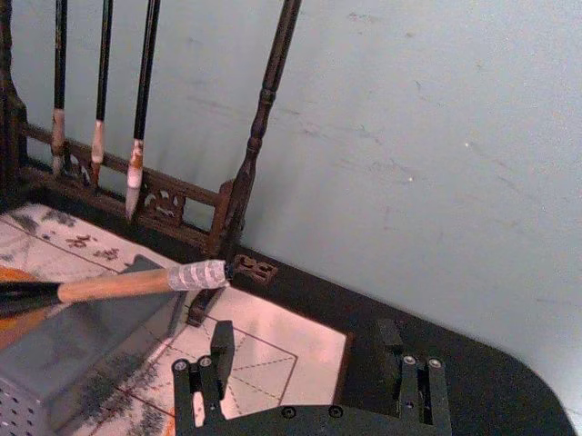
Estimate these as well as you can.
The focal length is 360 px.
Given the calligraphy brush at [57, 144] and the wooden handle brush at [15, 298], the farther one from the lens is the calligraphy brush.
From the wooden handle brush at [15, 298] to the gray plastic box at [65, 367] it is 3in.
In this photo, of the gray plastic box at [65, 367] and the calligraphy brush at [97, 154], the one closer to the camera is the gray plastic box.
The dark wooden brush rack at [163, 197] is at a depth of 14in.
